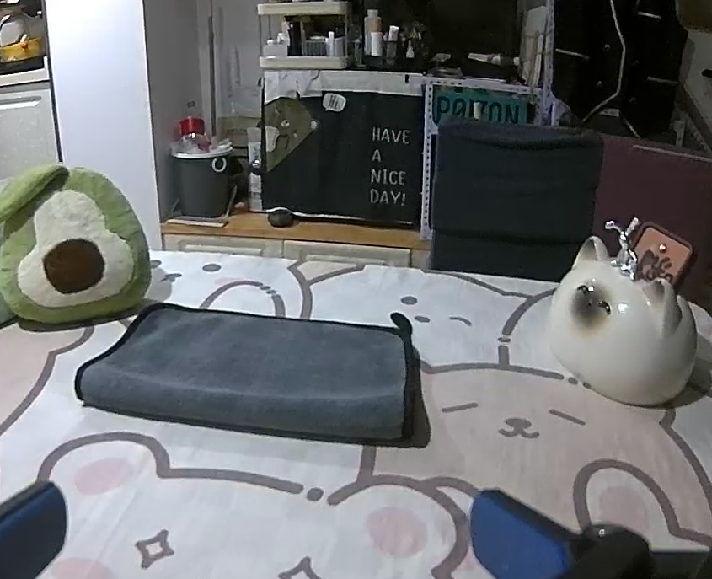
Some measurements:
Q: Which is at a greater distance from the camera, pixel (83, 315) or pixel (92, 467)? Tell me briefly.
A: The more distant is pixel (83, 315).
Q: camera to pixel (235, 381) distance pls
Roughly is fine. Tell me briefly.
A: About 54cm.
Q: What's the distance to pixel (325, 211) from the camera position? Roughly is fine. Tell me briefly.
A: Depth: 236cm.
